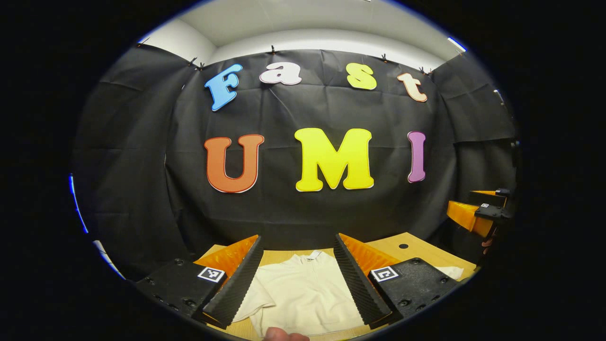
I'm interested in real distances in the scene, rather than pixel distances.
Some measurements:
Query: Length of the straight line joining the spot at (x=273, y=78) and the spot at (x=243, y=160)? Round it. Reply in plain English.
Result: The 3D distance between the spot at (x=273, y=78) and the spot at (x=243, y=160) comes to 20in.
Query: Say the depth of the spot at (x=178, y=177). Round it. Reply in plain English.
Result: The spot at (x=178, y=177) has a depth from the camera of 22in.
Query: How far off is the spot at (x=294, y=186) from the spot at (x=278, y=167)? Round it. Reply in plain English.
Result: The spot at (x=294, y=186) lies at a distance from the spot at (x=278, y=167) of about 4in.
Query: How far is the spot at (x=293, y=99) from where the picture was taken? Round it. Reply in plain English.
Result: The estimated depth of the spot at (x=293, y=99) from the camera is 25in.
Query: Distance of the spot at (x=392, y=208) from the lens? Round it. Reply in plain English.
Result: In this image, the depth of the spot at (x=392, y=208) is roughly 25in.
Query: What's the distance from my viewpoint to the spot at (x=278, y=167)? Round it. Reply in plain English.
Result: The range from the camera to the spot at (x=278, y=167) is 24in.
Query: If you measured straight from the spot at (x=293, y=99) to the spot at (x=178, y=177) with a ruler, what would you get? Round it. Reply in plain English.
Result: The vector from the spot at (x=293, y=99) to the spot at (x=178, y=177) has a length of 28in.
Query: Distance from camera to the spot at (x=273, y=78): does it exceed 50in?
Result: no
